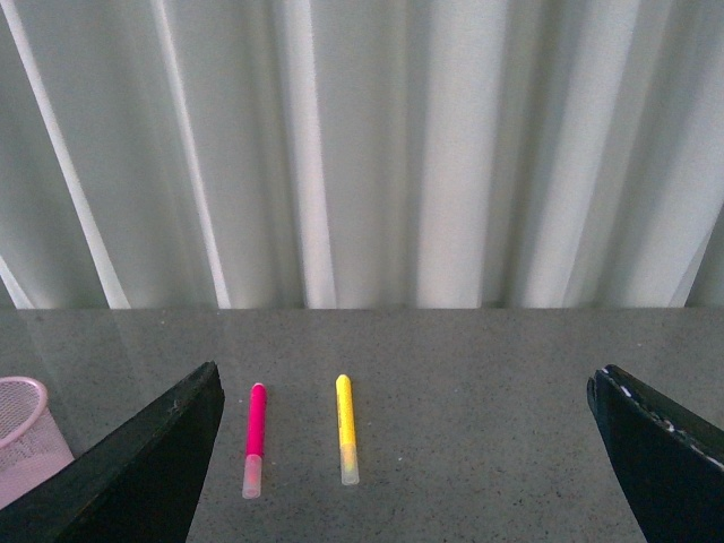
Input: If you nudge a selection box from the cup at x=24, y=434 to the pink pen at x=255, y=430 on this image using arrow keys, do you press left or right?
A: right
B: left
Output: A
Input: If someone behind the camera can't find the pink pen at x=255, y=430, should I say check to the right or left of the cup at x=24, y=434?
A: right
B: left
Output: A
